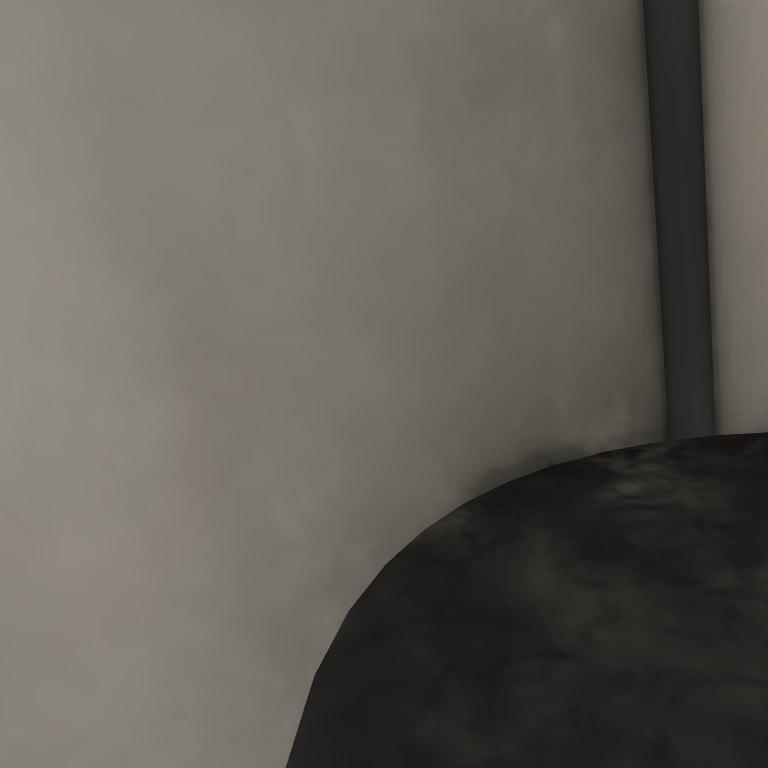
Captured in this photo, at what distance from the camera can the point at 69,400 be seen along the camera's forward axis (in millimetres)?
312

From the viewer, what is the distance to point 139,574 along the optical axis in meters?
0.338

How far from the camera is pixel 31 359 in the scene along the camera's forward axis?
303 mm

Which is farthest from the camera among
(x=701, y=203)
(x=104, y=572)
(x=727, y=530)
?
(x=701, y=203)

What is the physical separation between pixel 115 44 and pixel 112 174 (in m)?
0.070

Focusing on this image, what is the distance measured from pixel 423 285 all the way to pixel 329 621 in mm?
253

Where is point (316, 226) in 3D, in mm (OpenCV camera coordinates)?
(-44, -103, 343)

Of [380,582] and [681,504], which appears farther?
[681,504]

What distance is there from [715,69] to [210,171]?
1.193 feet

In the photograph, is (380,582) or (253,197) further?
(253,197)

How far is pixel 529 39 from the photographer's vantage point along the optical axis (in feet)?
1.218

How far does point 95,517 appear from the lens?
32.5 cm

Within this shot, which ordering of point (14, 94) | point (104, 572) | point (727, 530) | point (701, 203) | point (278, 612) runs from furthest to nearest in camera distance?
point (701, 203) → point (278, 612) → point (104, 572) → point (14, 94) → point (727, 530)

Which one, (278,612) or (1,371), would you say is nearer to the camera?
(1,371)

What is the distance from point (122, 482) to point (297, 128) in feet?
0.809

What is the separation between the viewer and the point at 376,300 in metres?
0.363

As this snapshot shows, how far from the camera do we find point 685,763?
15.1 centimetres

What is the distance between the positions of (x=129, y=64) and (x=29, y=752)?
422 millimetres

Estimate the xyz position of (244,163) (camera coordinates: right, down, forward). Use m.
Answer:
(-0.086, -0.136, 0.324)

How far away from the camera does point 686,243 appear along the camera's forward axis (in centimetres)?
40.9

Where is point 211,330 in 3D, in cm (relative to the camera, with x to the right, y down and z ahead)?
(-10.9, -3.4, 33.1)

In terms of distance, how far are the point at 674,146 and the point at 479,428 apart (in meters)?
0.258

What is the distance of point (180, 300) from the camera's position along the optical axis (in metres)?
0.323
